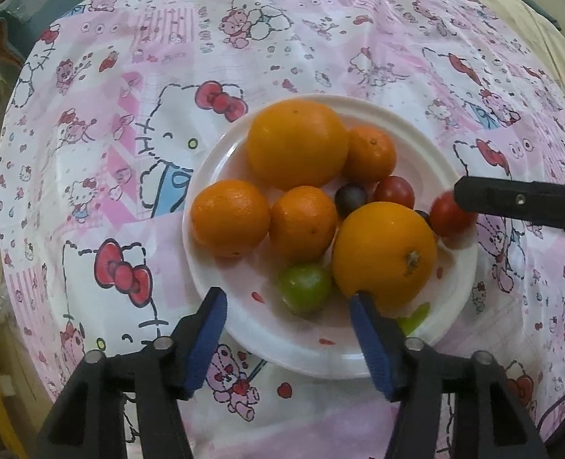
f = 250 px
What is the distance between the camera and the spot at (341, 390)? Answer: 13.1 cm.
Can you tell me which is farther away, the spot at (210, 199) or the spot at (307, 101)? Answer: The spot at (307, 101).
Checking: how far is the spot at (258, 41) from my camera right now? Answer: 21.3 cm.
